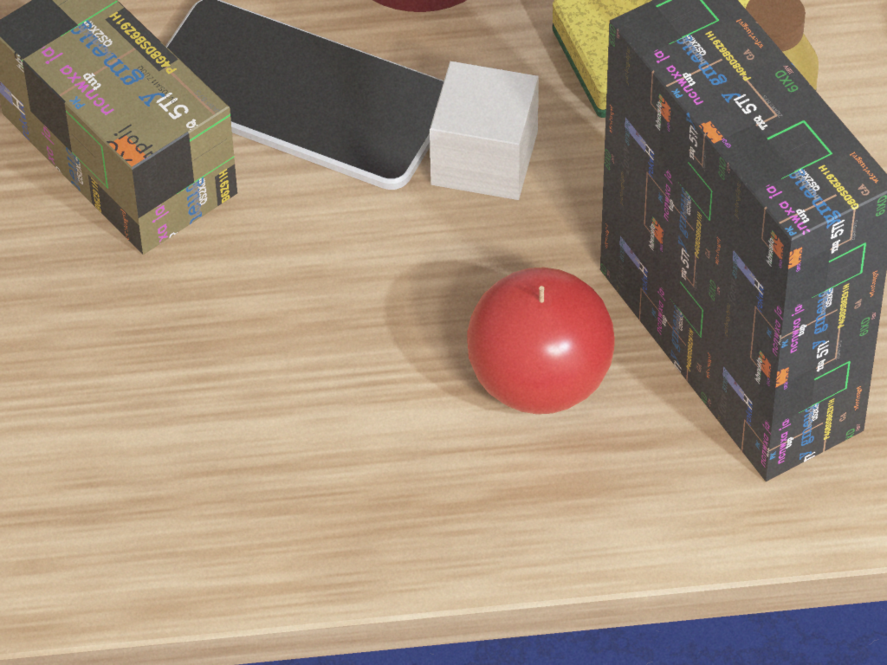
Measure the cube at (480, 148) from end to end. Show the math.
True size ≈ 6.6 cm
Edges: (473, 192), (494, 68)
Apparent size = √((494 − 473)² + (192 − 68)²) = 126 px
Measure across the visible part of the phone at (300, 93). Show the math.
True size ≈ 15.6 cm
Edges: (166, 45), (429, 140)
Apparent size = √((429 − 166)² + (140 − 45)²) = 280 px
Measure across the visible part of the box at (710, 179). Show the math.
True size ≈ 21.2 cm
Edges: (608, 49), (870, 384)
Apparent size = √((870 − 608)² + (384 − 49)²) = 425 px
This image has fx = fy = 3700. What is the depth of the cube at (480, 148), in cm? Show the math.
Depth = focal length × true size / apparent size = 3700 × 6.6 / 126 = 193.8 cm
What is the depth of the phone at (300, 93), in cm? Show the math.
Depth = focal length × true size / apparent size = 3700 × 15.6 / 280 = 206.1 cm
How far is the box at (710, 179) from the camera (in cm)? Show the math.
Depth = focal length × true size / apparent size = 3700 × 21.2 / 425 = 184.6 cm
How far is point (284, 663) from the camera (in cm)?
268.4
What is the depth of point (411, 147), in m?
1.95
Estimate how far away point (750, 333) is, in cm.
176.6
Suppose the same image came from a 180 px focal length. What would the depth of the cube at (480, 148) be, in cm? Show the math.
Depth = focal length × true size / apparent size = 180 × 6.6 / 126 = 9.4 cm
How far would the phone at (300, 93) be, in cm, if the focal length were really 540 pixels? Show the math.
Depth = focal length × true size / apparent size = 540 × 15.6 / 280 = 30.1 cm
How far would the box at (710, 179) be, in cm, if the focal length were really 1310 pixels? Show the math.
Depth = focal length × true size / apparent size = 1310 × 21.2 / 425 = 65.3 cm
